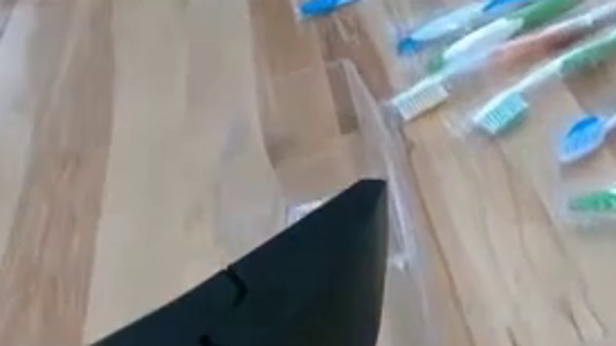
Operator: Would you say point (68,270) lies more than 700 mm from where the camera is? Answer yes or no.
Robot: No
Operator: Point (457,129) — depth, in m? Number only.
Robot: 0.388
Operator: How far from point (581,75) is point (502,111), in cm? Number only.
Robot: 5.7
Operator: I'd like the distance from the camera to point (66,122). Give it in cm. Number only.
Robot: 47.2
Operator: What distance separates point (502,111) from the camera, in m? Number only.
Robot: 0.379
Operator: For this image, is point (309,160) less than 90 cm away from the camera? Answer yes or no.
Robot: Yes
